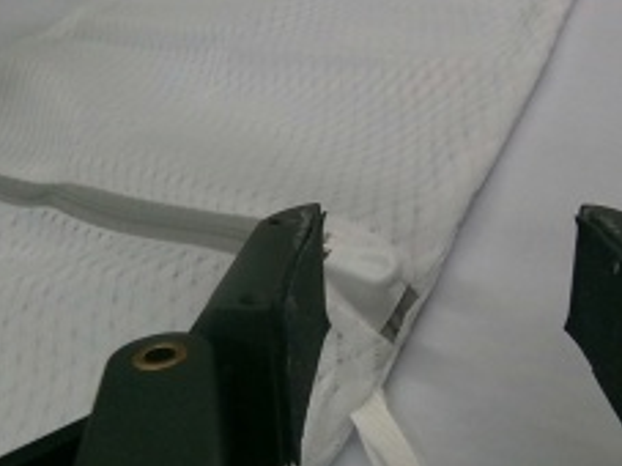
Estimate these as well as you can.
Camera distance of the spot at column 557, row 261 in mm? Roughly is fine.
153 mm.

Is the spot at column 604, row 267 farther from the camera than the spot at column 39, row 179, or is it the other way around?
The spot at column 39, row 179.

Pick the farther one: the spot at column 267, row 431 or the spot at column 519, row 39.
The spot at column 519, row 39.

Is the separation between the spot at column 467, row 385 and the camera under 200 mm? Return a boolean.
True

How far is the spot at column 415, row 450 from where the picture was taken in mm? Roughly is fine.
136 mm.

